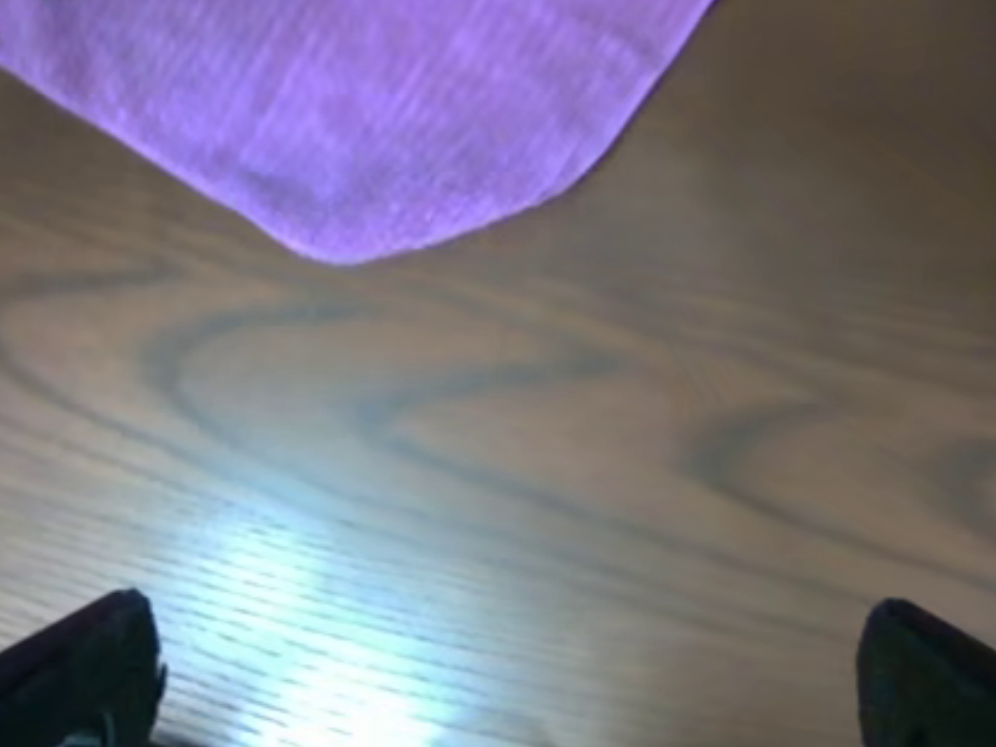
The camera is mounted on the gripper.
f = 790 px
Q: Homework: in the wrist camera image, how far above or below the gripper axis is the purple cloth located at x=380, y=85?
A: In end-effector coordinates, the vertical delta from the gripper's pointing axis to the purple cloth is 44 millimeters up.
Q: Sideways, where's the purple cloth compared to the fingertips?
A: With respect to the gripper tips, the lateral displacement of the purple cloth is 53 millimeters left.
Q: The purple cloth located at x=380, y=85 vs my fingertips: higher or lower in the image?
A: In the image, the purple cloth located at x=380, y=85 appears higher than the fingertips.
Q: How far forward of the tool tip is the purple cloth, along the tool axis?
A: Counting only the direction the gripper points, the purple cloth is ahead of the jaw tips by 279 millimeters.
